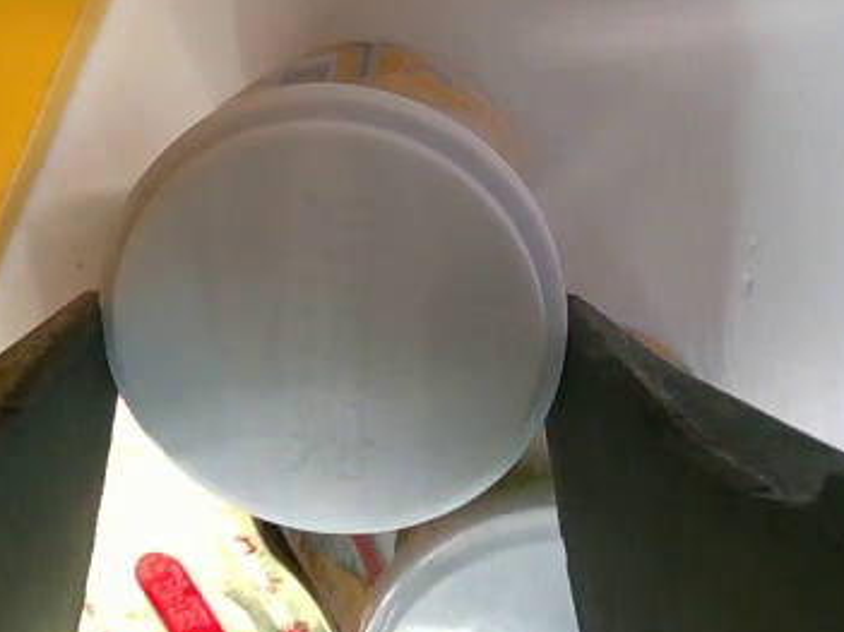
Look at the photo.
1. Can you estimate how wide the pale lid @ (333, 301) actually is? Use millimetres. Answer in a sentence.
To grasp the pale lid @ (333, 301), the gripper must open about 63 mm.
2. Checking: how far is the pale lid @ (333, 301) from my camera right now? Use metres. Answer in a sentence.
Seen from the camera, the pale lid @ (333, 301) lies at a depth of 0.130 m.
